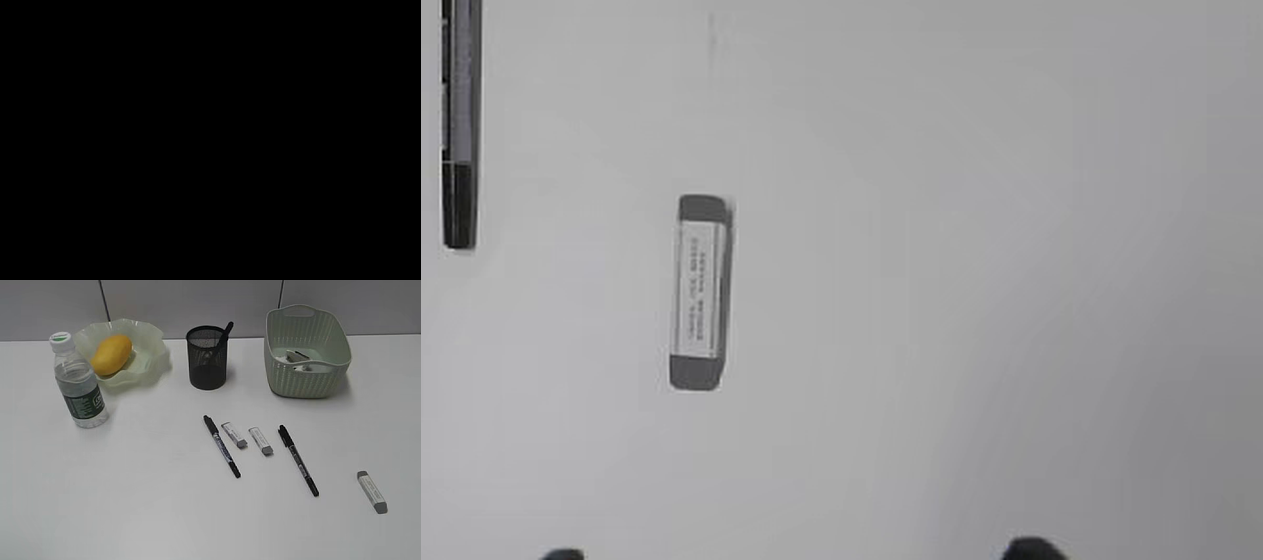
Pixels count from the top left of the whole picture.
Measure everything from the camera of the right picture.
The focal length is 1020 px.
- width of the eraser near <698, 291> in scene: 0.018 metres.
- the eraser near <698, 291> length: 0.066 metres.
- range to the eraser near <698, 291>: 0.340 metres.
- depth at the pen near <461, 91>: 0.339 metres.
